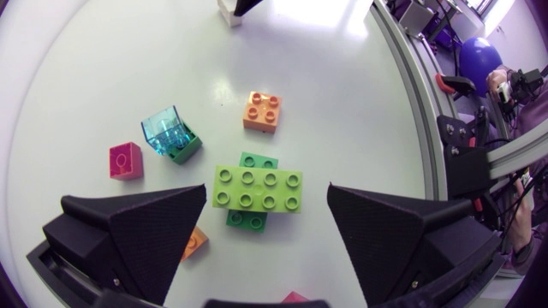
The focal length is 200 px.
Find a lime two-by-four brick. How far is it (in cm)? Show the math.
Pixel: (256, 188)
Opposite edges: (213, 187), (301, 192)
Apparent size = sqrt((301 - 213)^2 + (192 - 187)^2) = 88 px
Physical size ≈ 6.2 cm
Depth = focal length * physical size / apparent size = 200 * 6.2 / 88 = 14.1 cm
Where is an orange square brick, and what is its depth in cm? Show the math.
Pixel: (262, 111)
Opposite edges: (245, 109), (279, 115)
Apparent size = sqrt((279 - 245)^2 + (115 - 109)^2) = 35 px
Physical size ≈ 3.1 cm
Depth = focal length * physical size / apparent size = 200 * 3.1 / 35 = 17.7 cm
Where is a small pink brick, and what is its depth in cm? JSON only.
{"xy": [126, 160], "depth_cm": 15.2}
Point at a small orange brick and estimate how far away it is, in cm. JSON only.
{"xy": [196, 244], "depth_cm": 13.5}
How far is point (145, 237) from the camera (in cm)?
4.8
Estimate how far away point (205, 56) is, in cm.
21.9
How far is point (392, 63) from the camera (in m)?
0.24
